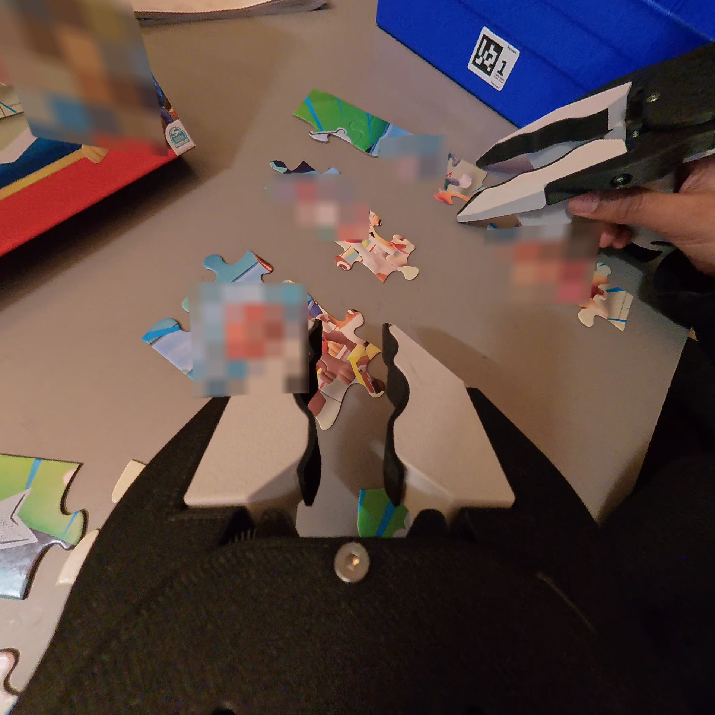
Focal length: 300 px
Of the spot at pixel 76,520 and the spot at pixel 556,374, the lower depth value goes to the spot at pixel 76,520.
The distance between the lens and the spot at pixel 699,444 is 0.240 metres.
In camera coordinates, the spot at pixel 587,671 has a depth of 0.040 metres.
Of the spot at pixel 441,123 and the spot at pixel 180,186, the more distant from the viewpoint is the spot at pixel 441,123.
The z-distance from the camera to the spot at pixel 702,255 is 0.184 metres.
